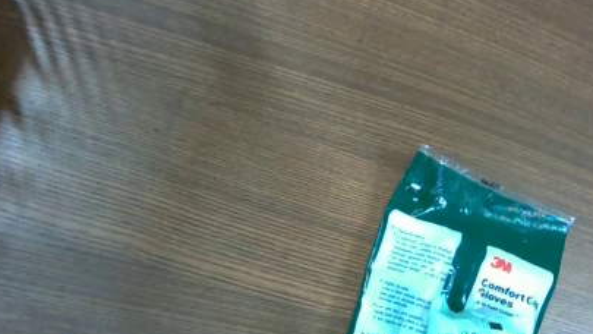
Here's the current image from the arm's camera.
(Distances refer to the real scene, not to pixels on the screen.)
Let me check the distance from the point at (215, 166) to the point at (31, 248).
10.7 centimeters
What's the depth of the point at (520, 185) in this frame?
32.4 centimeters
What distance is there between the point at (353, 240) and the point at (163, 192)?
11.8 centimeters
